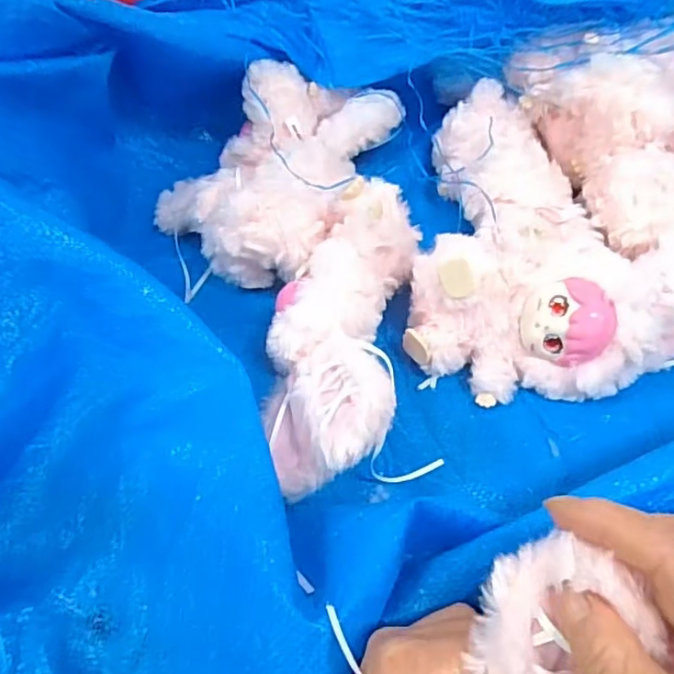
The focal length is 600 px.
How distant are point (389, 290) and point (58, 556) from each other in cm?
28.8

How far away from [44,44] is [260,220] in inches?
7.94

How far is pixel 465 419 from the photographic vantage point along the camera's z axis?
38.6 centimetres

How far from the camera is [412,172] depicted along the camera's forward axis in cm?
55.1

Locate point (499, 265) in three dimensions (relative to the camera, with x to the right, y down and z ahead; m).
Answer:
(0.105, -0.046, 0.385)

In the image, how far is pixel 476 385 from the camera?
39.6 centimetres

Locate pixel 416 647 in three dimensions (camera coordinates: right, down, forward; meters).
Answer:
(0.030, 0.119, 0.228)

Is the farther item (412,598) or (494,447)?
(494,447)

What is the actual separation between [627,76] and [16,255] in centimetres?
43.0

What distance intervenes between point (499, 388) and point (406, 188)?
0.784 feet

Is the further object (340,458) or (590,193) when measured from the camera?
(590,193)

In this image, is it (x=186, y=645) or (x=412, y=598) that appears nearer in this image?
(x=412, y=598)

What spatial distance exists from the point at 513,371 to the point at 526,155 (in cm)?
18.9

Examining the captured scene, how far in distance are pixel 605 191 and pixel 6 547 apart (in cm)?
48.9

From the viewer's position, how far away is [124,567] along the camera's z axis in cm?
36.4

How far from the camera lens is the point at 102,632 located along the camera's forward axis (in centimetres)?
36.2

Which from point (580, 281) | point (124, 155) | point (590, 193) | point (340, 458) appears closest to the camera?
point (340, 458)

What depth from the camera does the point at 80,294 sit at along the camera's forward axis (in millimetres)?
370

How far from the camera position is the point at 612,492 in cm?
28.9

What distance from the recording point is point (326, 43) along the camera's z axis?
516 mm

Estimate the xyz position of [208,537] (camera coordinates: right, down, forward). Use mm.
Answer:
(-67, 105, 311)

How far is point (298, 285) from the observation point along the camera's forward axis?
1.282 feet

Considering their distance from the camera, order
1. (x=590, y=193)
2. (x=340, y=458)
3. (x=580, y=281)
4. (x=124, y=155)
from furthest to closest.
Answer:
(x=124, y=155), (x=590, y=193), (x=580, y=281), (x=340, y=458)
